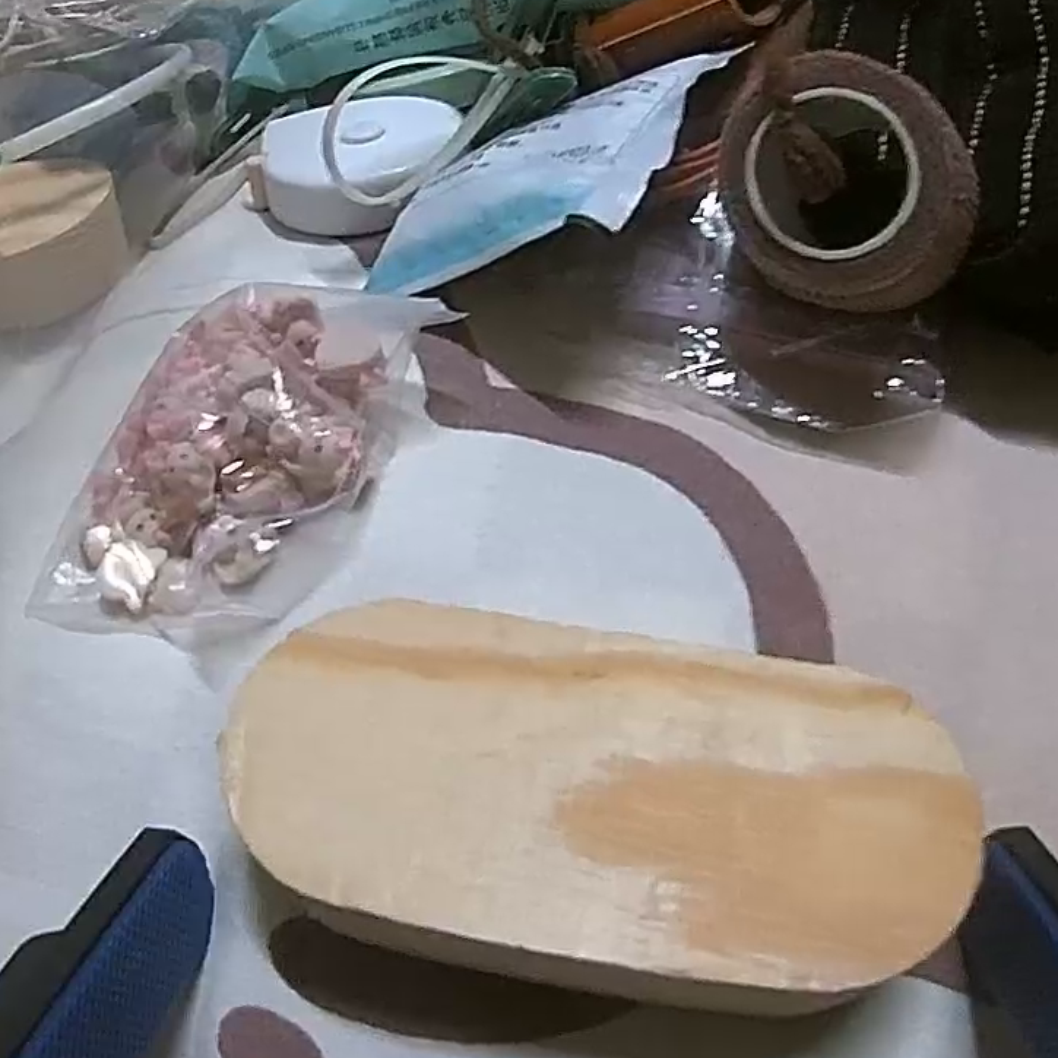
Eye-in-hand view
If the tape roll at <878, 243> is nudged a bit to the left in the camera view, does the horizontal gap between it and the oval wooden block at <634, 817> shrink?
yes
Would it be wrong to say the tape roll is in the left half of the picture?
yes
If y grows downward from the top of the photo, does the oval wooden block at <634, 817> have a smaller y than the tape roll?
no
